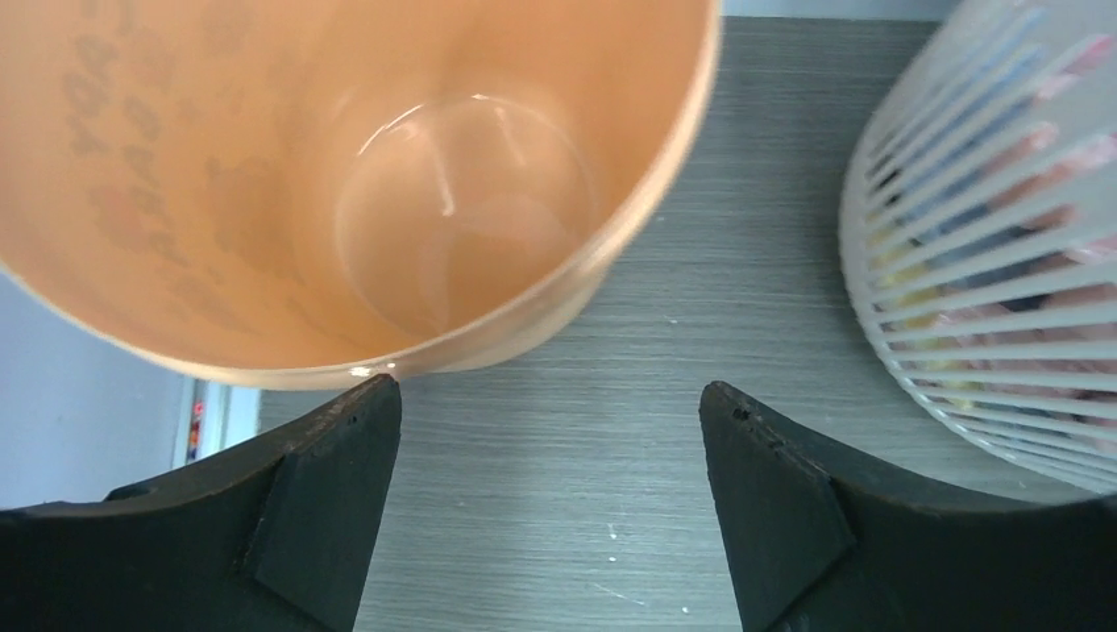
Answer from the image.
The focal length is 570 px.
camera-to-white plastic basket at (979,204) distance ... 21.3 cm
